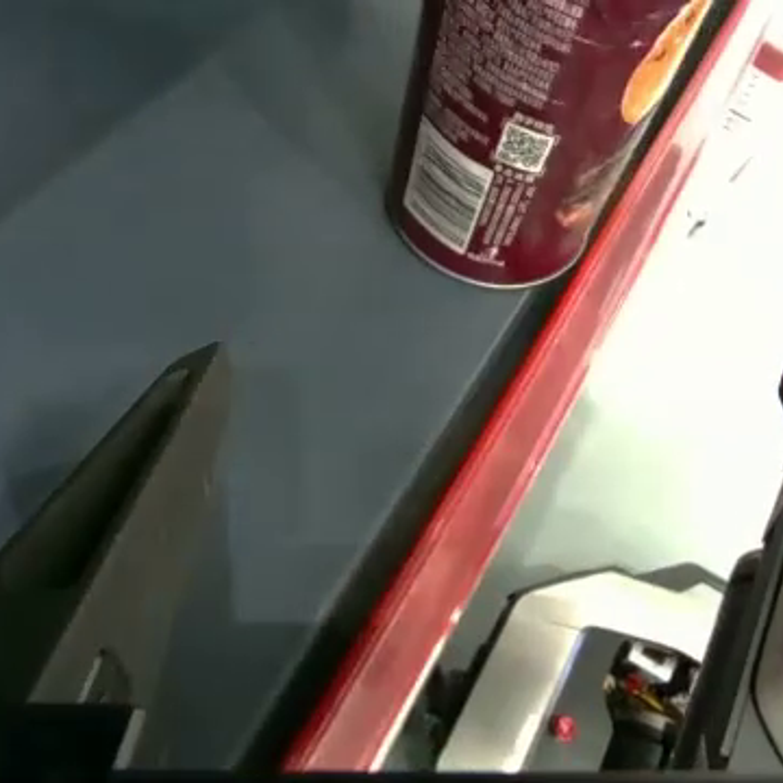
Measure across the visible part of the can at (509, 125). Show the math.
Actual size ≈ 6.0 cm
Edge pixels: (406, 105), (635, 150)
Size in pixels = √((635 - 406)² + (150 - 105)²) = 233 px
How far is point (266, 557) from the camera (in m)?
0.173
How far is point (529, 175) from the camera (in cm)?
17.7
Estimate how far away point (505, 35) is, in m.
0.149
